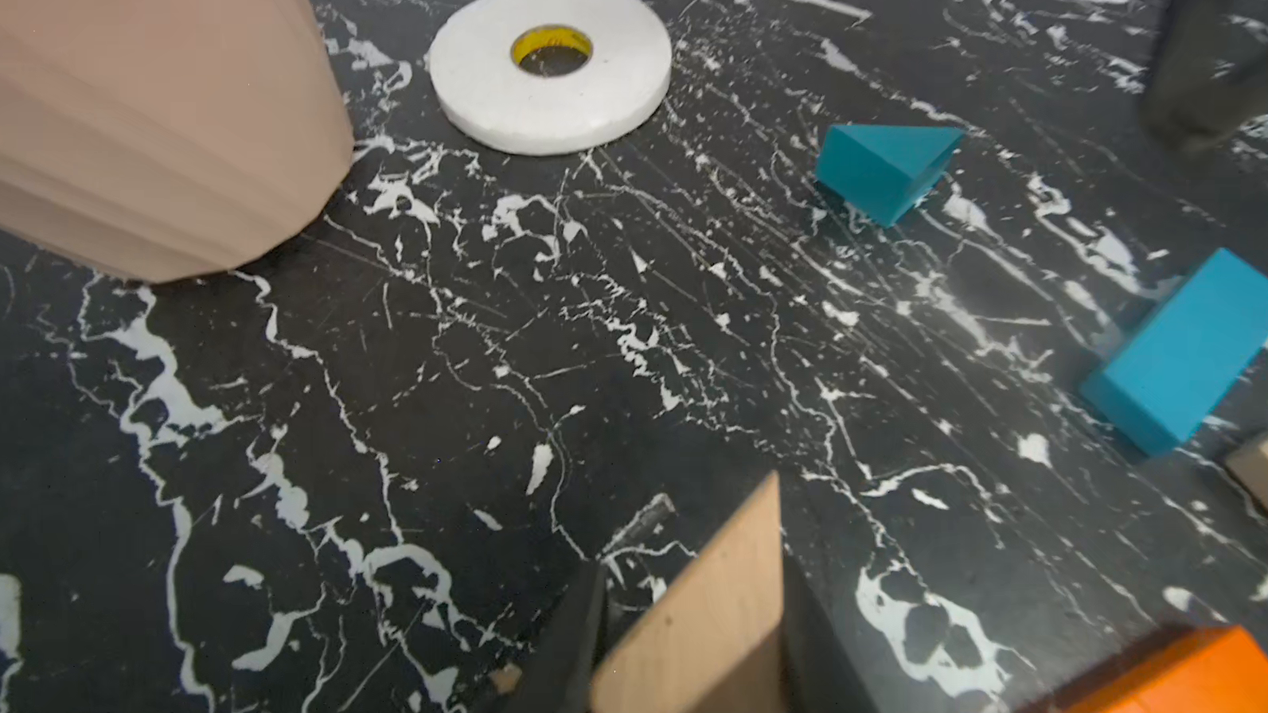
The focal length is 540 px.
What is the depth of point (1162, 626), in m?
0.157
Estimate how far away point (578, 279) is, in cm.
21.1
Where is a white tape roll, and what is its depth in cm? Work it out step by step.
Position in the image: (527, 113)
Edges: (438, 94), (668, 37)
Size in pixels = √((668 − 438)² + (94 − 37)²) = 237 px
Real size ≈ 11.5 cm
Distance from the camera = focal length × real size ÷ size in pixels = 540 × 11.5 ÷ 237 = 26.2 cm
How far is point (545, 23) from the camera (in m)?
0.280
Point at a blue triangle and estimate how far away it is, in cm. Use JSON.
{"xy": [909, 146], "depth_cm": 21.3}
